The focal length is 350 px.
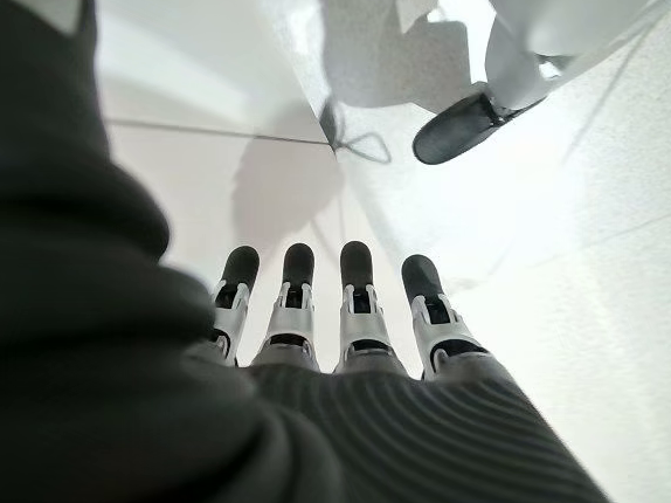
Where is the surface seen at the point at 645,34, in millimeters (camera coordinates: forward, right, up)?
(435, 358, 251)

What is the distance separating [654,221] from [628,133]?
117 mm

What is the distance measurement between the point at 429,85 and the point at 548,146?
175 millimetres

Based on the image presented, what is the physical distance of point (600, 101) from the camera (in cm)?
46.2

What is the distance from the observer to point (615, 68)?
0.450 metres

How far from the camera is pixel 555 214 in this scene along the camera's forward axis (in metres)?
0.506

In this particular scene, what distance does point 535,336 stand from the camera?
1.826 feet

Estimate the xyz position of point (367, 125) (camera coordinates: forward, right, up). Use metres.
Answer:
(0.531, 0.046, 0.187)

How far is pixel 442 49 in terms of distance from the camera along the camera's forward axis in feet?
1.606

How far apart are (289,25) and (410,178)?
28.8 centimetres

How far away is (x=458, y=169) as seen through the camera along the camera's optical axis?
51.9 centimetres

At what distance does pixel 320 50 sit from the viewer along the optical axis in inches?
20.42

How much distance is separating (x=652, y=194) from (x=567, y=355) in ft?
0.801

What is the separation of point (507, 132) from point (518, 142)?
1.9cm

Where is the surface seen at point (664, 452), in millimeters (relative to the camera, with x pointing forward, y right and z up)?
(552, 492, -301)

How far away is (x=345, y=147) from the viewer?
0.543 m

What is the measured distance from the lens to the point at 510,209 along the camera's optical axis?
1.693ft

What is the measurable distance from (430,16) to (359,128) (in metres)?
0.162
